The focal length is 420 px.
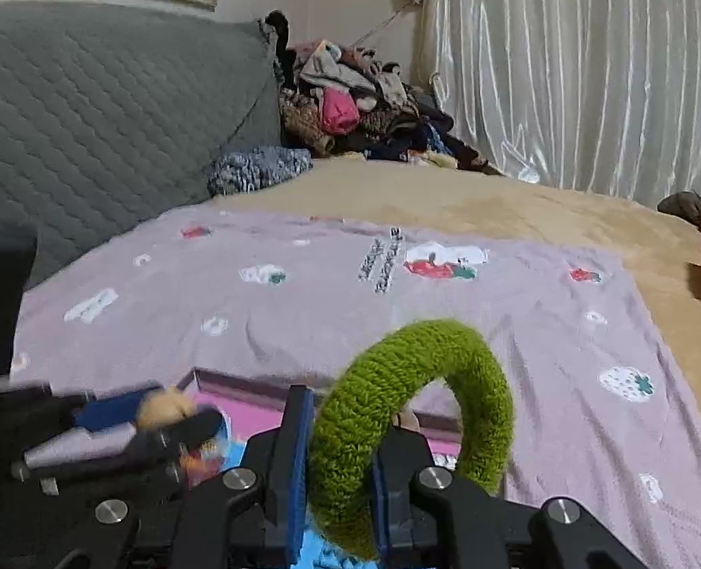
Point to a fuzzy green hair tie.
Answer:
[411, 427]

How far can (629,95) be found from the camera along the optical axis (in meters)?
1.939

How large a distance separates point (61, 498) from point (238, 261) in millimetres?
605

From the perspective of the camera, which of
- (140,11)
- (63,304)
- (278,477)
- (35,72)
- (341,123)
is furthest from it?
(341,123)

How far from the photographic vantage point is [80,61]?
0.700 meters

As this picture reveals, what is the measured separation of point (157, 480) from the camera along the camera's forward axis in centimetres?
12.3

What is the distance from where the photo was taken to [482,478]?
4.74 inches

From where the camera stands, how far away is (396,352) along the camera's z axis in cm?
10.2

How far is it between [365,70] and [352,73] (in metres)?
0.100

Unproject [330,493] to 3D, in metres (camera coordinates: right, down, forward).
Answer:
(-0.005, 0.050, 0.092)

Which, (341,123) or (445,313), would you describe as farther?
(341,123)

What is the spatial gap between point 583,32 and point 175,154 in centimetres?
230.6

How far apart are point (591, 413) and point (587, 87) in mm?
2368

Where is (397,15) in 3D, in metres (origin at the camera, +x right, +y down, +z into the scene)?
(0.303, -1.656, 2.193)

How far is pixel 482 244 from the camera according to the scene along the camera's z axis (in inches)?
30.74

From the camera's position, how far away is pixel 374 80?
1.811 metres

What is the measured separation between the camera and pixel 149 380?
1.373ft

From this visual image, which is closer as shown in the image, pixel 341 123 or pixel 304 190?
pixel 304 190
